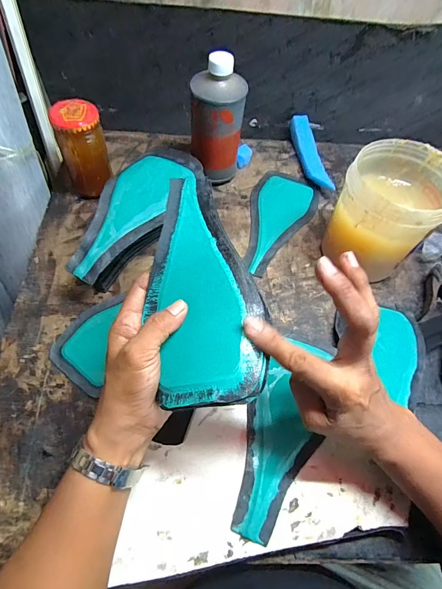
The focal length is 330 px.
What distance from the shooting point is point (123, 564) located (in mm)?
247

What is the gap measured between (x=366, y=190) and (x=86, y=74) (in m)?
0.51

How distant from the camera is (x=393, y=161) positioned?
449mm

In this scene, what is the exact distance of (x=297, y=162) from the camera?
1.957 ft

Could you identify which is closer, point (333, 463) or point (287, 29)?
point (333, 463)

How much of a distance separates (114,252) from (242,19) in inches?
15.96

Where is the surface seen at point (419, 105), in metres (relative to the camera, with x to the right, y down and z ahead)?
(0.342, -0.320, 0.626)

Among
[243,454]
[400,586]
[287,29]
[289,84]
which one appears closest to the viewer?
[243,454]

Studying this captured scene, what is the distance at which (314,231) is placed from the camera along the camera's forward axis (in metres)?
0.51

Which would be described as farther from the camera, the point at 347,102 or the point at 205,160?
the point at 347,102

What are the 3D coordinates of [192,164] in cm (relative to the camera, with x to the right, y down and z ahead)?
(-3.8, -16.8, 46.3)

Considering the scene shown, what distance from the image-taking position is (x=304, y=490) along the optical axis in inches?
11.46

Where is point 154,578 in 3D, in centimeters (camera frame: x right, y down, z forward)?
(-5.5, 23.5, 24.4)

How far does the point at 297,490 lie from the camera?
0.951 feet

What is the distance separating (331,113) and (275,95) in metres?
0.11

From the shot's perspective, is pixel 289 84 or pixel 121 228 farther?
pixel 289 84

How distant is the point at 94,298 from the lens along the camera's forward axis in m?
0.41

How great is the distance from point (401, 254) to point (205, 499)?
0.35 meters

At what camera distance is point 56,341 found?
377 mm

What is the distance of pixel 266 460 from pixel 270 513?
45 mm

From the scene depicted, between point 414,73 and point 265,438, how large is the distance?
0.62 meters

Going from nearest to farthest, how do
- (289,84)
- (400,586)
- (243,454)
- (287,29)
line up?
(243,454)
(400,586)
(287,29)
(289,84)

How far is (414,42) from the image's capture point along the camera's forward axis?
1.791 ft
